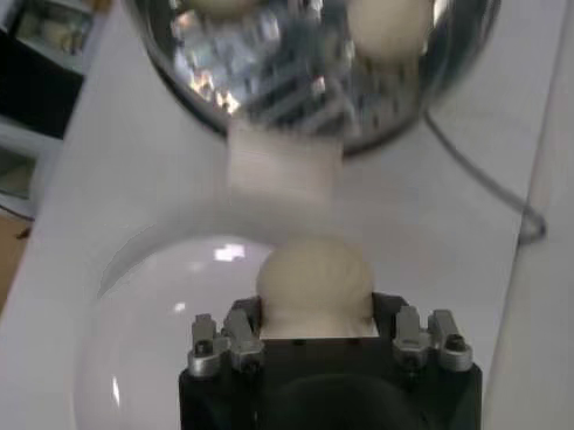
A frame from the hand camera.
Tell me the distance from the viewpoint to pixel [6, 112]. Report lengths in mm. Number only. 861
What is the Euclidean distance between pixel [333, 95] and pixel [6, 112] (mm)? Number only. 831
How far apart are pixel [559, 97] and pixel [427, 358] in real space, point to point (mm)? Number only. 555
Now determine: pixel [172, 63] or pixel [559, 97], which is farther from the camera? pixel [559, 97]
